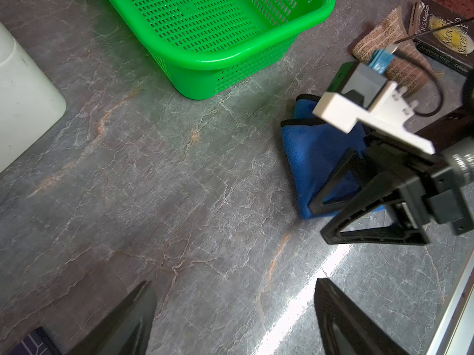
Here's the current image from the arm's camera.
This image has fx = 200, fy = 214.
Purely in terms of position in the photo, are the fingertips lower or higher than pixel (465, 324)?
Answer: higher
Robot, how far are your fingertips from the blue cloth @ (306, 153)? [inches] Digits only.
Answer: 7.7
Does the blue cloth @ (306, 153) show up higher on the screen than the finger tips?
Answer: yes
